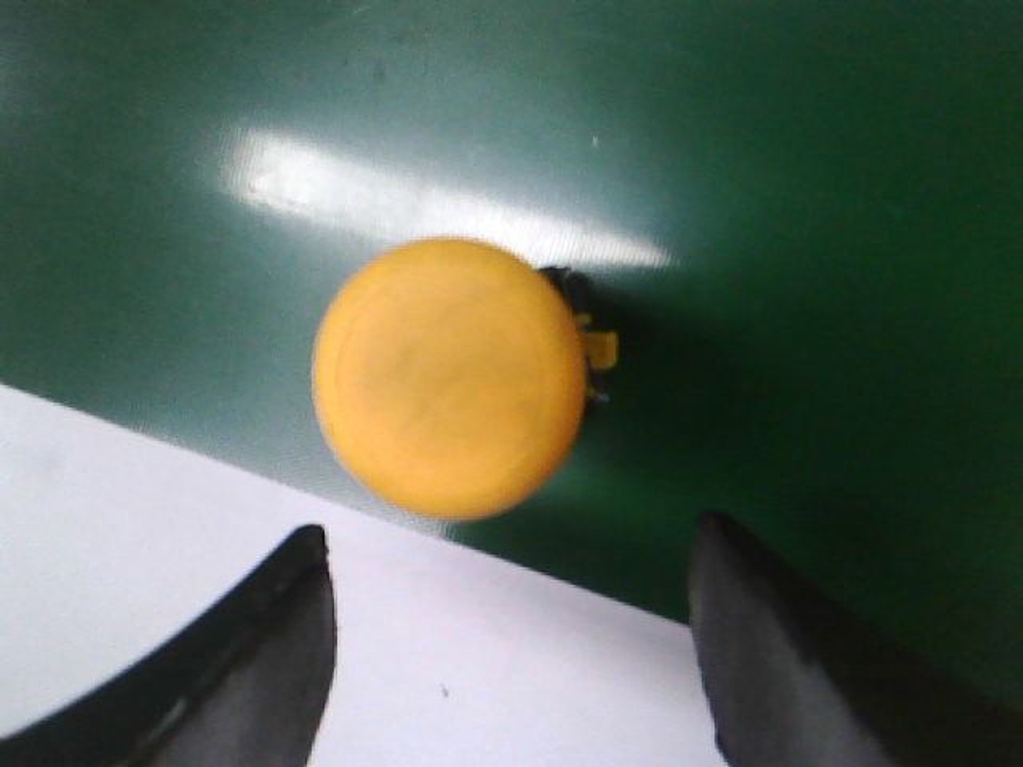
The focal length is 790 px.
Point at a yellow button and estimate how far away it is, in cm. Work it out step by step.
Position in the image: (449, 363)
Endpoints: (449, 240), (449, 518)
Size in pixels = 518 - 240 = 278 px
Physical size ~ 3.5 cm
Distance from the camera = focal length * physical size / size in pixels = 790 * 3.5 / 278 = 9.9 cm
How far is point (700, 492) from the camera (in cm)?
17.7
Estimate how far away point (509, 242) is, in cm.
18.0
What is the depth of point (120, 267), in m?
0.194
